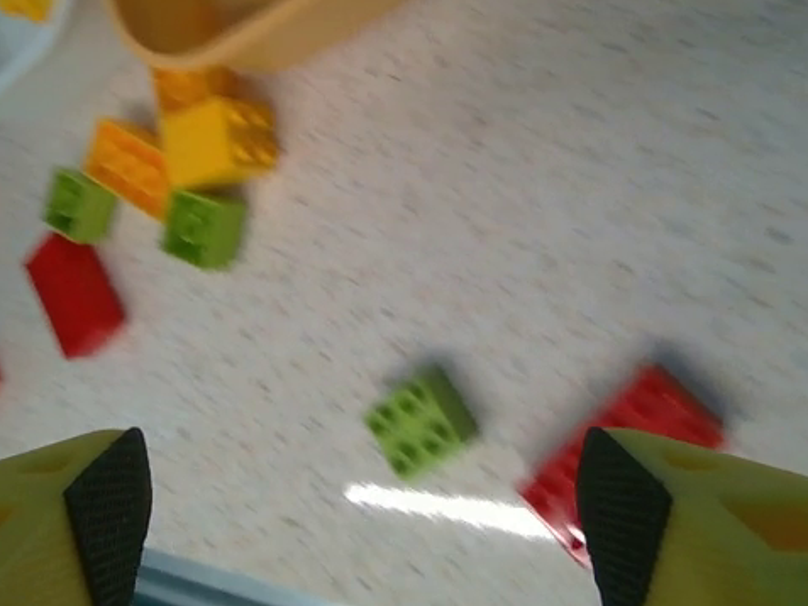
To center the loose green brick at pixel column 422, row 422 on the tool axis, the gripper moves 2.4 centimeters right and 10.4 centimeters down.
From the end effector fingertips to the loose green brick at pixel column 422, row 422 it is 15.9 centimeters.
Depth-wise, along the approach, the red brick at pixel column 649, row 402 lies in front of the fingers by 9.1 centimeters.
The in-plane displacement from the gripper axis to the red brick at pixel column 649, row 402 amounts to 9.0 centimeters right and 7.0 centimeters down.
